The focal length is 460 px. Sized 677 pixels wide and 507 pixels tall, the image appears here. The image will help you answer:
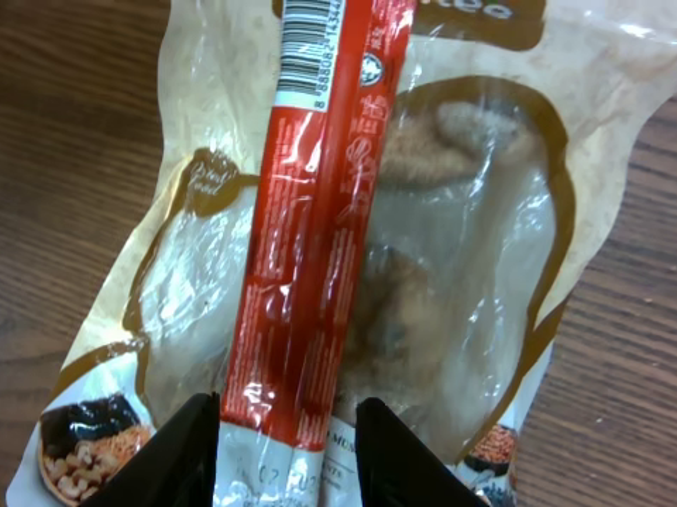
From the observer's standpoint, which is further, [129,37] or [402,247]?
[129,37]

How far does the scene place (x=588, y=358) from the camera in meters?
0.14

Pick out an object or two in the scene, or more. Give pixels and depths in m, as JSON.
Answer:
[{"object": "barcode", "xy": [316, 51], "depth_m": 0.112}, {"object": "red stick packet", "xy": [316, 241], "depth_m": 0.113}]

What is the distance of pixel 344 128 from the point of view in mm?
113

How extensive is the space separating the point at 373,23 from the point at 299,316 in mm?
75

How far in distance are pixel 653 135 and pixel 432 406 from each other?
97mm

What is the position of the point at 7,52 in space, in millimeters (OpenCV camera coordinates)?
(-131, -80, 167)

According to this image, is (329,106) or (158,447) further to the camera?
(329,106)

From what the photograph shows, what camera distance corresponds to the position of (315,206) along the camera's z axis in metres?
0.11

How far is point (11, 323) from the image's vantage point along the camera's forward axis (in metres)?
0.17

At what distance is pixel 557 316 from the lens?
0.448 ft

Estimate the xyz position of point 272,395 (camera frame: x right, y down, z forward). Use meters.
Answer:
(-0.017, 0.036, 0.114)

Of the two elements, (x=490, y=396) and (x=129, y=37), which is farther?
(x=129, y=37)

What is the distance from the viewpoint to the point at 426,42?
0.12 metres

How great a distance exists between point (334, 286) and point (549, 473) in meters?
0.09

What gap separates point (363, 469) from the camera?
88 millimetres

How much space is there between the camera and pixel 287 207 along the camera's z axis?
113 mm

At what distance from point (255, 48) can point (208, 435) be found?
106 mm
